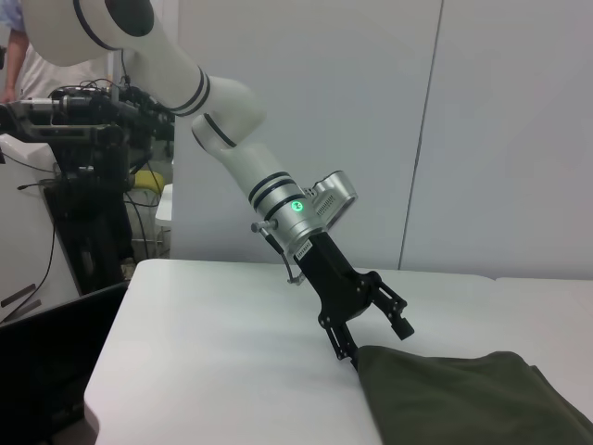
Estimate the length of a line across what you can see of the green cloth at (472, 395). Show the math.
Real size ≈ 21.3 cm
Endpoints: (365, 395), (559, 395)
Apparent size = 559 - 365 = 194 px
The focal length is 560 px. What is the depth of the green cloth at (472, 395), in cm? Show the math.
Distance = focal length * real size / apparent size = 560 * 21.3 / 194 = 61.5 cm
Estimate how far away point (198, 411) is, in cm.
53.3
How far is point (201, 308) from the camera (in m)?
0.752
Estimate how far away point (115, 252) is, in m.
2.013
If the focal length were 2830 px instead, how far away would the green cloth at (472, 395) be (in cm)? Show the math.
Distance = focal length * real size / apparent size = 2830 * 21.3 / 194 = 310.7 cm
